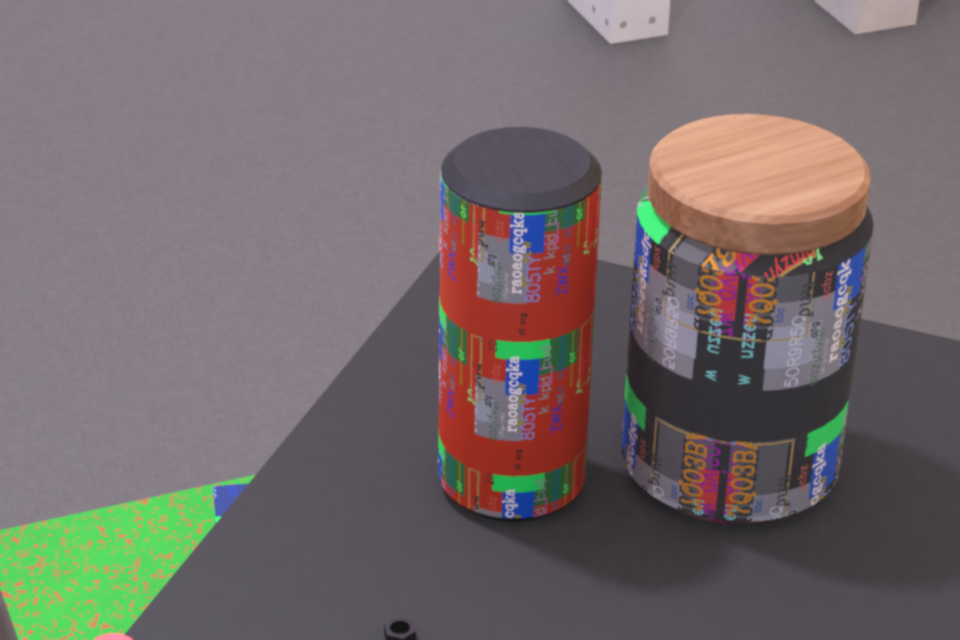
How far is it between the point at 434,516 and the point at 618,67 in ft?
8.129

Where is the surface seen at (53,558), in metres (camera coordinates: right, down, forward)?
(-0.248, 0.139, 1.228)

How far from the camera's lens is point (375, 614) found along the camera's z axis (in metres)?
0.706

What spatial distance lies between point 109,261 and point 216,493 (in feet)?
4.914

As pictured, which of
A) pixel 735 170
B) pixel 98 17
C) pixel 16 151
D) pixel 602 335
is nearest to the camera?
pixel 735 170

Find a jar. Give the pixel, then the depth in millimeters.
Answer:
(745, 316), 694 millimeters

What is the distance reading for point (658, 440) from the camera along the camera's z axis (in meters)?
0.738

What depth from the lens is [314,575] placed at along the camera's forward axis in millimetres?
722

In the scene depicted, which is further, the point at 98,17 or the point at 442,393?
the point at 98,17

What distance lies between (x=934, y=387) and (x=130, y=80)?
7.950ft

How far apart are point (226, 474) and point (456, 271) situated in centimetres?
165.9

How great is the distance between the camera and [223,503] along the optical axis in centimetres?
122.9

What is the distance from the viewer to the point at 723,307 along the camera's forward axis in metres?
0.695

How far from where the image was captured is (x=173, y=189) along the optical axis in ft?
9.340

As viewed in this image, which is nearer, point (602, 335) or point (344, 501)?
point (344, 501)

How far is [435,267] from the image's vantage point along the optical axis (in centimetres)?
89.0

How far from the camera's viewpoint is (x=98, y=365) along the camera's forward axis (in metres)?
2.496

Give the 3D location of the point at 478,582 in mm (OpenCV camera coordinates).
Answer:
(-1, 90, 721)
